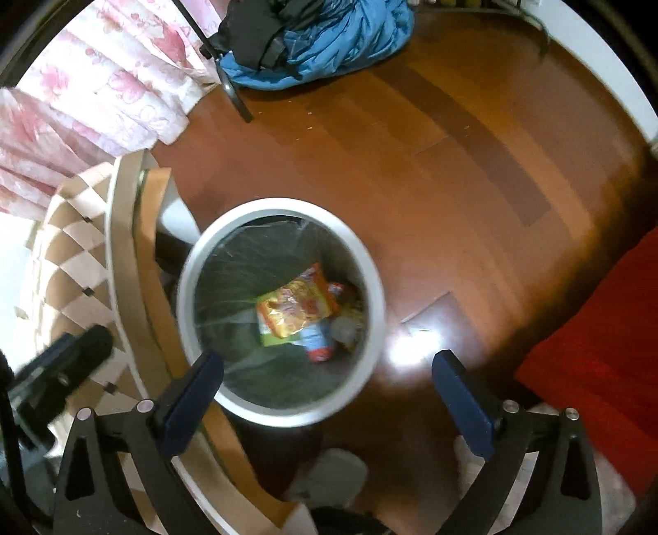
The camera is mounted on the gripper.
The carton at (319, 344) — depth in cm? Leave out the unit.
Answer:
40
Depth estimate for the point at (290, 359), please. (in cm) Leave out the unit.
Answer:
41
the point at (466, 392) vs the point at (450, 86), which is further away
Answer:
point at (450, 86)
